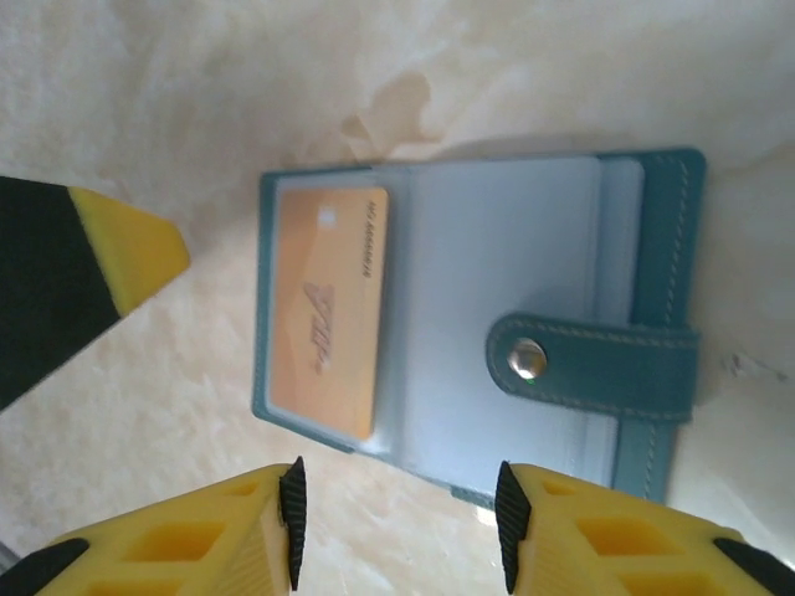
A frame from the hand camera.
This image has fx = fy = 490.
**Were the two exactly the same model, which would appear bigger in this gripper's view, the thin orange-tan credit card at (329, 247) or the teal wallet?**
The teal wallet

**Which direction, left or right from the camera's perspective, does the thin orange-tan credit card at (329, 247) travel if someone pushes it directly away from the teal wallet?**
Left

**Is it false that the teal wallet sits left of the photo's centre?**
Yes

**To make the teal wallet as far from the camera as the thin orange-tan credit card at (329, 247), which way would the teal wallet need to move, toward the camera or away from the camera?**
Away from the camera

**If a level laser beam moves downward across the image from its top, which of the thin orange-tan credit card at (329, 247) or the teal wallet does it cross first?**
The thin orange-tan credit card

